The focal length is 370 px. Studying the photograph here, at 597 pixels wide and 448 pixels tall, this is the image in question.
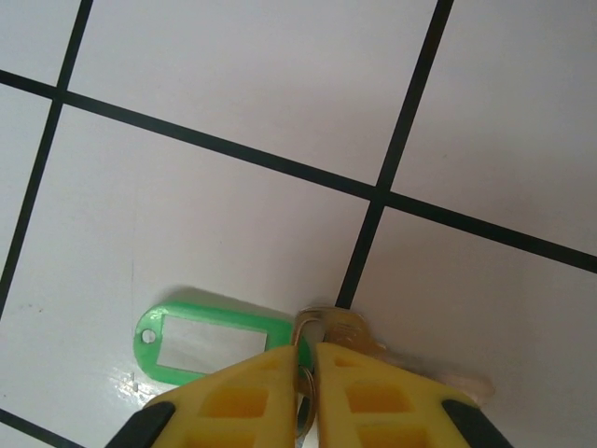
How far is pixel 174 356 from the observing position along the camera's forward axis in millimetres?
106

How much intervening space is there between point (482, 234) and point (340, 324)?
0.141 feet

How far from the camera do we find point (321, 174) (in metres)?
0.099

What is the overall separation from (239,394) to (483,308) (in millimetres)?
64

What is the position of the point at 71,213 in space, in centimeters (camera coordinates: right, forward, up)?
(-6.8, 11.0, 0.4)

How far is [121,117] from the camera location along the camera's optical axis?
0.107 m

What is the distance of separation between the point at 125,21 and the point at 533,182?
0.121 meters

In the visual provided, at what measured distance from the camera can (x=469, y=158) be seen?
0.093 meters

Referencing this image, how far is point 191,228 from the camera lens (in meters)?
0.104

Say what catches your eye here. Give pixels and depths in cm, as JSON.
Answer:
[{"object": "keys", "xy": [216, 340], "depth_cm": 10.4}]

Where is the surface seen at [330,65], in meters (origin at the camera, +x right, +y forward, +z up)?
(0.009, 0.098, 0.043)

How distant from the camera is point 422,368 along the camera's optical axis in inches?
3.76

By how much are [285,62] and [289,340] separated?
2.97 inches

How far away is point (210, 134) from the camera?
103 millimetres

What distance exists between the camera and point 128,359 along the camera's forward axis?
4.25 inches
